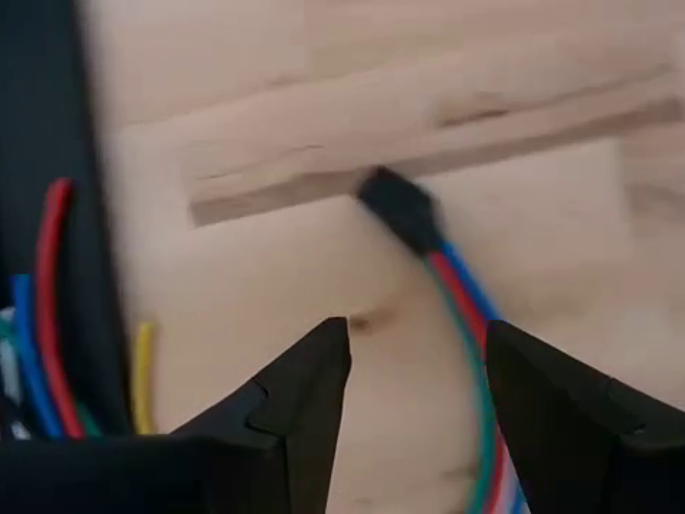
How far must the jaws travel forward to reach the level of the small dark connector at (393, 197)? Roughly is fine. Roughly 8 cm ahead of the tips.
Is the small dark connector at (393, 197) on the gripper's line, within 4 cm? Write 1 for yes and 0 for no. 1
